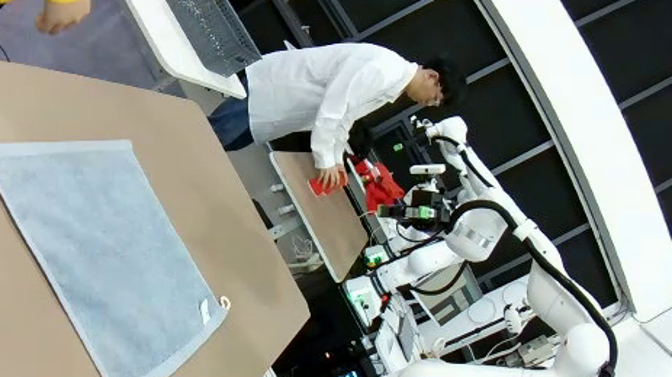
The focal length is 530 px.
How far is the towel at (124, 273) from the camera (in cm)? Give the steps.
Real span ~ 34.2 cm
Edge pixels: (52, 144), (176, 367)
Span in pixels = sqrt((176 - 52)**2 + (367 - 144)**2) = 255 px
Distance = focal length * real span / span in pixels = 530 * 34.2 / 255 = 71.1 cm
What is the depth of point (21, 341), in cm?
47.2
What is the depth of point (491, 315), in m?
3.114
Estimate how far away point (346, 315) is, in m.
2.329
